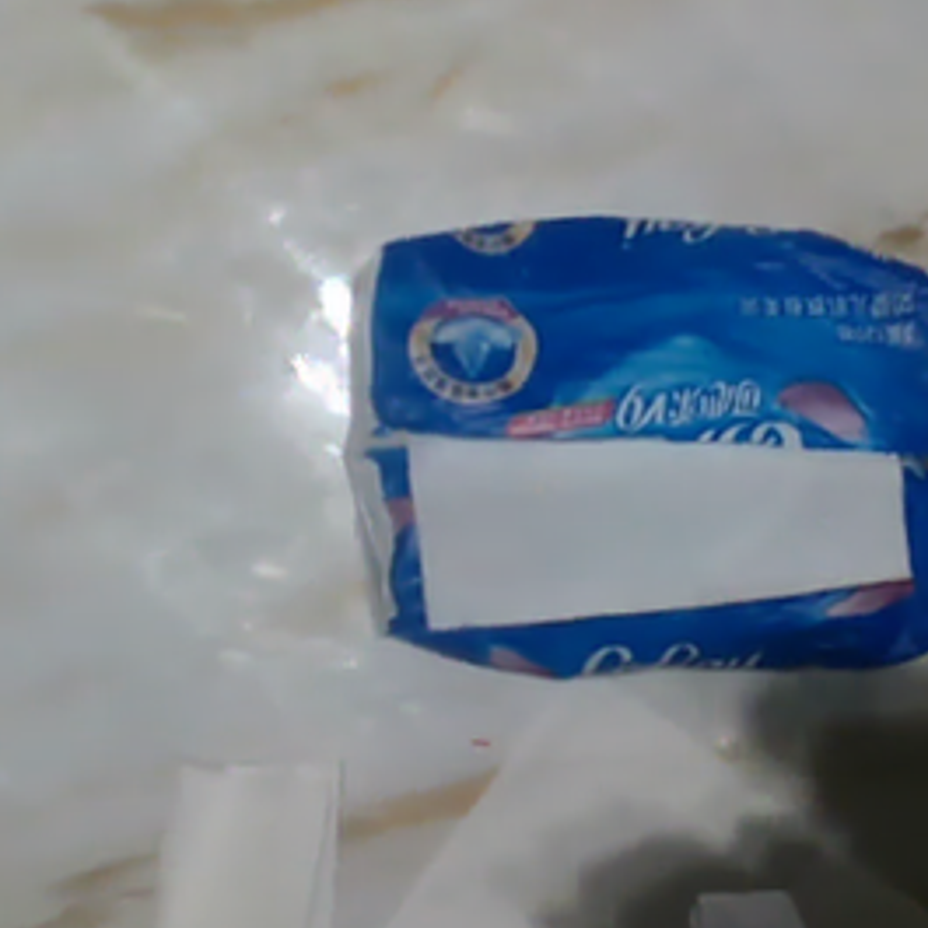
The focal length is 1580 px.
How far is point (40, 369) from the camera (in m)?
0.41
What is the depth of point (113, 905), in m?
0.41
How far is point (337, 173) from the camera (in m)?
0.41
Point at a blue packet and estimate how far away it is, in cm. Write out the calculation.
Pixel: (579, 327)
Edges: (660, 222), (660, 667)
Size in the image = 667 - 222 = 445 px
Physical size ≈ 10.9 cm
Distance from the camera = focal length × physical size / size in the image = 1580 × 10.9 / 445 = 38.7 cm
